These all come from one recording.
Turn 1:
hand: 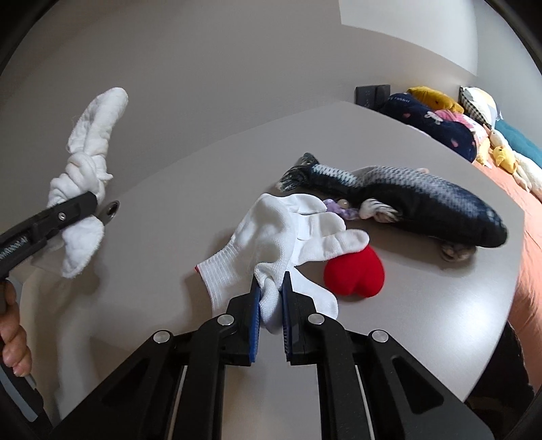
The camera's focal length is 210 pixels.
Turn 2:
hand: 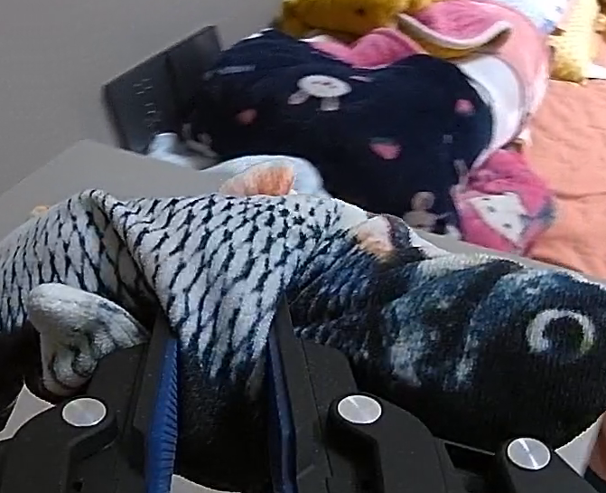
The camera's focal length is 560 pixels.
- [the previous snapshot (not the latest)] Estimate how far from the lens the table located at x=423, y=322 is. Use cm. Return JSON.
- {"value_cm": 12.6}
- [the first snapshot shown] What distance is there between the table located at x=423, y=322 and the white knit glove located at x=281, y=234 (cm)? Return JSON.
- {"value_cm": 14.2}
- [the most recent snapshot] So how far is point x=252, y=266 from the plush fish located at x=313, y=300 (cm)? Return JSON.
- {"value_cm": 1.4}
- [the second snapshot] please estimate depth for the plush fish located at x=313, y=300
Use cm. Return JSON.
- {"value_cm": 10.7}
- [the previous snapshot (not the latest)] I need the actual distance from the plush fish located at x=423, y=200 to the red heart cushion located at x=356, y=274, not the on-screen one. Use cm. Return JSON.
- {"value_cm": 9.2}
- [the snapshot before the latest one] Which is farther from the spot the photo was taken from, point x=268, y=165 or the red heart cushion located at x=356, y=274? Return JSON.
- {"value": "point x=268, y=165"}
